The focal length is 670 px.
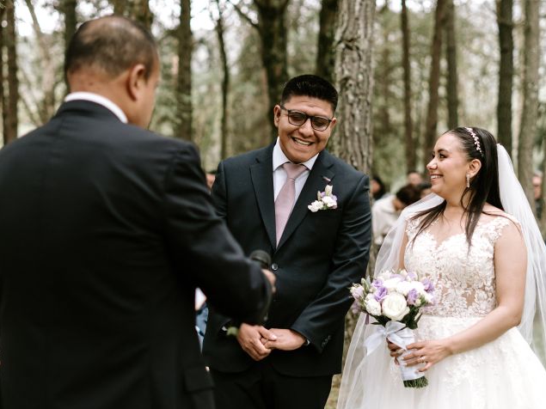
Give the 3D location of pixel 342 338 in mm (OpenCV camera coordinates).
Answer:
(418, 808, 4026)

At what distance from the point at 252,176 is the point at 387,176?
1964 cm

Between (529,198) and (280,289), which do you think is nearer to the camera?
(280,289)

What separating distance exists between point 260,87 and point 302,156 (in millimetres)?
18772

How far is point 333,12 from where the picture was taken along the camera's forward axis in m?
10.5

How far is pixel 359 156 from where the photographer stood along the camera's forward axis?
6.62m

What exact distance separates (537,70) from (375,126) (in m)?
11.5

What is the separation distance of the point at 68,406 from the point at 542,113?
55.3 ft

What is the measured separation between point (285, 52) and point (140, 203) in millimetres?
10753

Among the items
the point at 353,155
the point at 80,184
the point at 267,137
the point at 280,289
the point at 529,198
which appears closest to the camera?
the point at 80,184

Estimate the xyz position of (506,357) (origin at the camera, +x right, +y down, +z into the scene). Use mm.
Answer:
(1444, 946, 4154)

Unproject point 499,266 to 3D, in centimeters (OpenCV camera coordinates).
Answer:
(138, 38, 408)

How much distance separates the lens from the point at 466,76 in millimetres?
29580

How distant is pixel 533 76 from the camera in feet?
37.2

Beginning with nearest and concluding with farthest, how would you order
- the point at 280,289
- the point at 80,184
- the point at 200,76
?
the point at 80,184 → the point at 280,289 → the point at 200,76

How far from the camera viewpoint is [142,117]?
2505 mm

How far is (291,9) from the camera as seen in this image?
21.9 m

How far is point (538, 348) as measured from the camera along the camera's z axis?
7.85m

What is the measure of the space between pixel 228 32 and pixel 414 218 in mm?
21332

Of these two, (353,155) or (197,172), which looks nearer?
(197,172)

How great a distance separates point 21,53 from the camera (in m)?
23.2

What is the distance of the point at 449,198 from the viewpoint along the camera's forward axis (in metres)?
4.39

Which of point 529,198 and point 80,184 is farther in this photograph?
point 529,198
